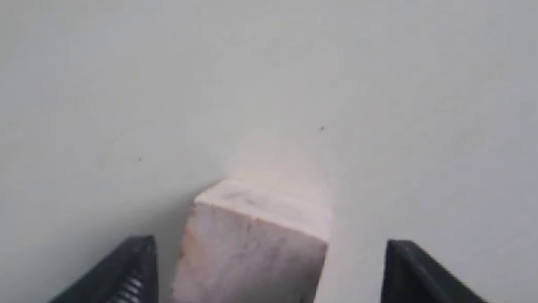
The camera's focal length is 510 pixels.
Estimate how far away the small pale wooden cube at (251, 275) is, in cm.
12.9
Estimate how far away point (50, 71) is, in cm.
18.3
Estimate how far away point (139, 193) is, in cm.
18.2
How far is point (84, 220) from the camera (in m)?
0.185
